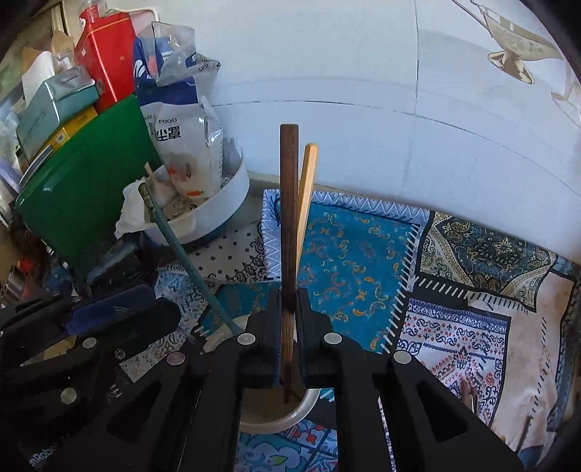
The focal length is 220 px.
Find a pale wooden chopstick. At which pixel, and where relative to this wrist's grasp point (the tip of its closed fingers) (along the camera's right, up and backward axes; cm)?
[307,189], offset (1.2, 6.4, 1.0)

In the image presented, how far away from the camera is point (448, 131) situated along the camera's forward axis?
0.534 ft

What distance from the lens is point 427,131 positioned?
17.9 cm

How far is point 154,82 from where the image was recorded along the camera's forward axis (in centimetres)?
14.4

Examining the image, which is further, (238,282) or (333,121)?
(238,282)

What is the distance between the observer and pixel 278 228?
0.31 m

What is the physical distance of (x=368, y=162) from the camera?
25.0cm

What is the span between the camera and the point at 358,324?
0.23 meters

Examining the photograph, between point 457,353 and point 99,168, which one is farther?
point 99,168

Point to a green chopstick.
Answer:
[182, 251]

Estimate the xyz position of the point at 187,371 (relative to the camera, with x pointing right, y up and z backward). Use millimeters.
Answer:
(-32, -44, -60)

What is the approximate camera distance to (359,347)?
71 millimetres

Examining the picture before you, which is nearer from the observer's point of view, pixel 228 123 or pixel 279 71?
pixel 279 71

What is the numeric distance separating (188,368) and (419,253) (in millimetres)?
302

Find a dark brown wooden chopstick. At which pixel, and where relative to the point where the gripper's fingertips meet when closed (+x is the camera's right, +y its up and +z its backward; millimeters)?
[289,203], offset (1, 52, 33)

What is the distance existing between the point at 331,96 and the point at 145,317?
0.26m

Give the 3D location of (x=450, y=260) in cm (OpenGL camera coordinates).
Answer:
(23.2, -2.8, -25.0)

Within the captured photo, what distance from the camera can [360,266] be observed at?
27.6cm

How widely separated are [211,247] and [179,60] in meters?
0.25

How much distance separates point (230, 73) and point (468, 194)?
0.34 m
